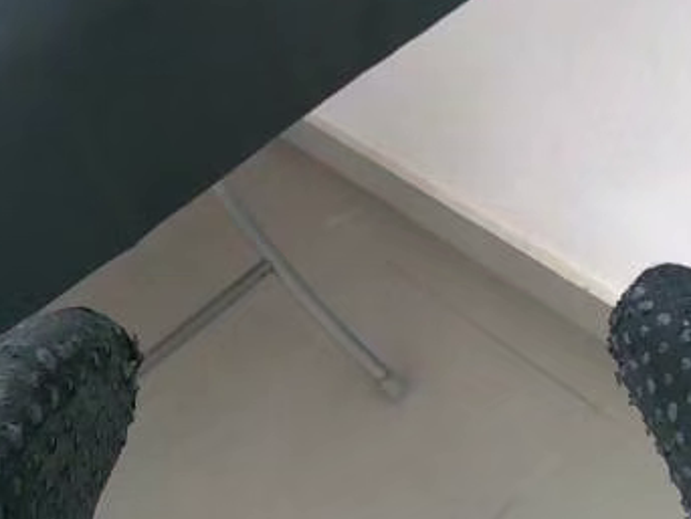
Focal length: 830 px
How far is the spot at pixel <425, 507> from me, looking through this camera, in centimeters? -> 84.6 cm
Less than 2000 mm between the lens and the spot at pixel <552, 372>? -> yes
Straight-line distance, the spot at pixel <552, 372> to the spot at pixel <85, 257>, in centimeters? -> 70.5 cm
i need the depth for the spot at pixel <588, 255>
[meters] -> 0.875 m
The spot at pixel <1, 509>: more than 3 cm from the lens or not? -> yes
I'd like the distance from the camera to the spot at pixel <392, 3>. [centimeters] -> 32.4 cm
